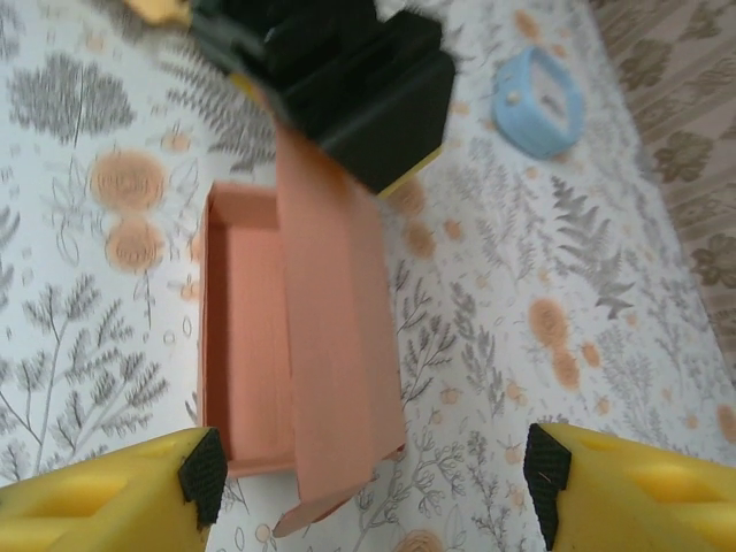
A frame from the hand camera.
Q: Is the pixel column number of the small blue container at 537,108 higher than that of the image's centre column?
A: yes
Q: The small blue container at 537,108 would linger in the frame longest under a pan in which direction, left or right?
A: right
